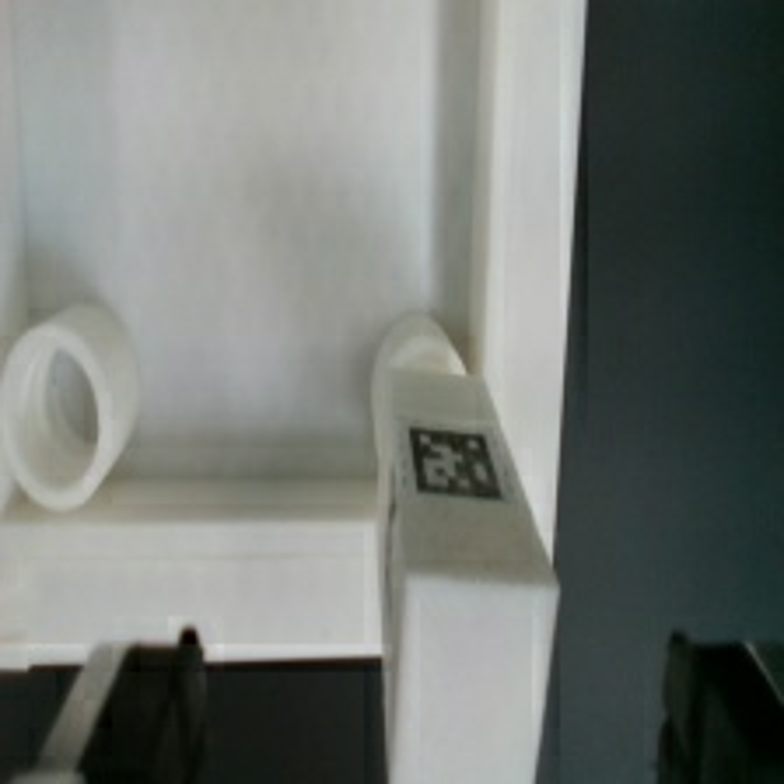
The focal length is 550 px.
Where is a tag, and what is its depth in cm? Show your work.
Pixel: (449, 463)
Edges: (414, 463), (491, 463)
Apparent span = 491 - 414 = 77 px
Real span ≈ 1.9 cm
Depth = focal length * real span / apparent span = 550 * 1.9 / 77 = 13.6 cm
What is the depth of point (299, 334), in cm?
19.6
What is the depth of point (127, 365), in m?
0.184
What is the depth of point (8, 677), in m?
0.203
